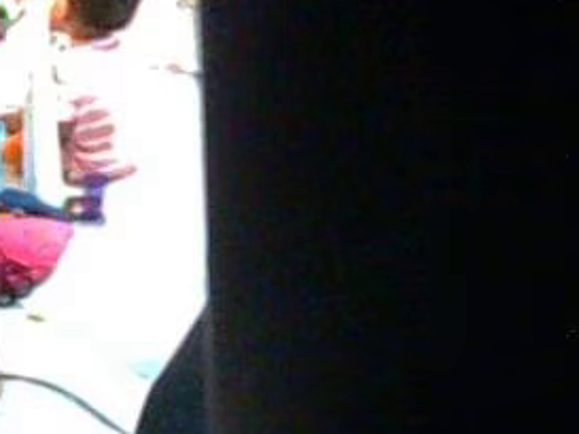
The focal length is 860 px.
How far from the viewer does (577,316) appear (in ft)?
0.216

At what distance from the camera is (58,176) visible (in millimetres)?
1565

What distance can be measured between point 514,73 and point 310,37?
0.049ft

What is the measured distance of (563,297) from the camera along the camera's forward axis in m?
0.065

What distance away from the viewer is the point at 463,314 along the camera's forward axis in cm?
6.6

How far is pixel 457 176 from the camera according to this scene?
6.3 cm

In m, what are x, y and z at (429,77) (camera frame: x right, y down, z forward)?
(0.010, -0.010, 0.061)

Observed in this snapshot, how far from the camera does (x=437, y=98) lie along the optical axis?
0.202 ft

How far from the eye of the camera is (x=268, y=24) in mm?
62

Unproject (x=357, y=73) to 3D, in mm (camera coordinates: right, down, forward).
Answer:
(5, -11, 62)

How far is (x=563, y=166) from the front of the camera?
6.2cm

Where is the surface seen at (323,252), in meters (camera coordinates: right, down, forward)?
(0.003, 0.003, 0.066)

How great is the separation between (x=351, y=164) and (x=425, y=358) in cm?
1.7

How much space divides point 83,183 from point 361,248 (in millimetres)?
1614

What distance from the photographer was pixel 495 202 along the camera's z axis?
2.49 inches
